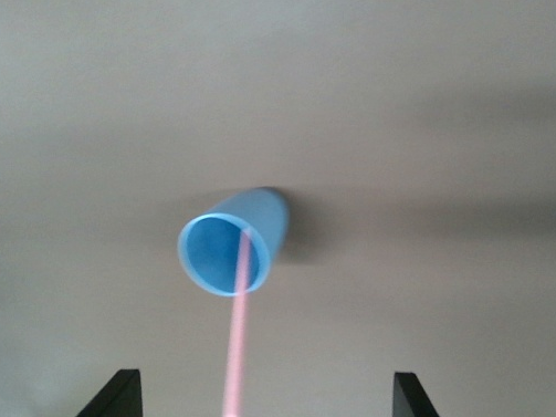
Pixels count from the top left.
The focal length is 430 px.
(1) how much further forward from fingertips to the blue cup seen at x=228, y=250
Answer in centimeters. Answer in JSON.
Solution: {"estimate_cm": 27.1}
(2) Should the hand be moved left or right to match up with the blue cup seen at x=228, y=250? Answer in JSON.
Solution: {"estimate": "left"}
